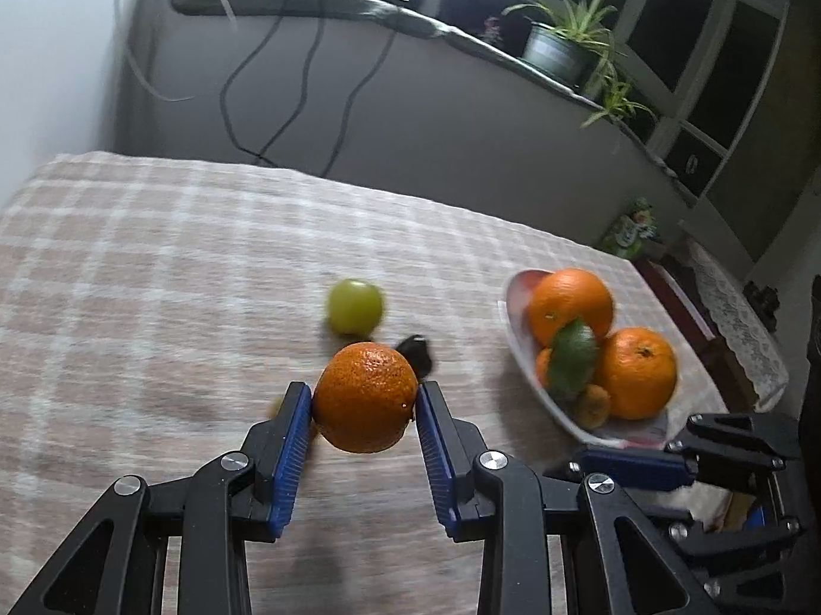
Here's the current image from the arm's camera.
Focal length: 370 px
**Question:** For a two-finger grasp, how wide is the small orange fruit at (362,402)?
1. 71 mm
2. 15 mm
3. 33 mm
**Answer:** 3

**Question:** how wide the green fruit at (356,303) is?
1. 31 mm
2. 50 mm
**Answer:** 1

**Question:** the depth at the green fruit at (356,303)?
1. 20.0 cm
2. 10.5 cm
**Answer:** 1

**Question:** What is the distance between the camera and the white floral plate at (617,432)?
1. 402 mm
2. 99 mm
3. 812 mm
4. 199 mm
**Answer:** 4

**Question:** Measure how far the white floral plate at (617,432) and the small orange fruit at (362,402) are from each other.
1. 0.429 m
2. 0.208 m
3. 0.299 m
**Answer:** 2

